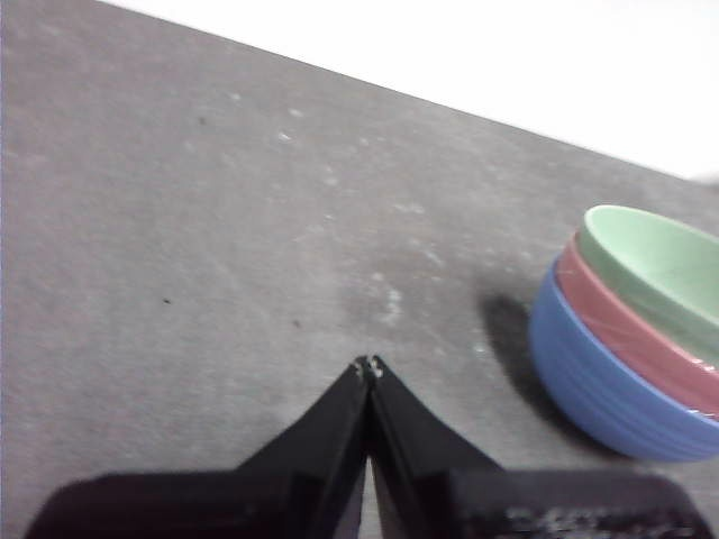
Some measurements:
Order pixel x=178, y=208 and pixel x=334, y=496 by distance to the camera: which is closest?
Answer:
Pixel x=334, y=496
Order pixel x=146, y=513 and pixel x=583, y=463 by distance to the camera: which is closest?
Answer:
Pixel x=146, y=513
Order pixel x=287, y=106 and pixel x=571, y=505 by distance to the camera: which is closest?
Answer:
Pixel x=571, y=505
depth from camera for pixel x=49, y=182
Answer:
0.335 metres
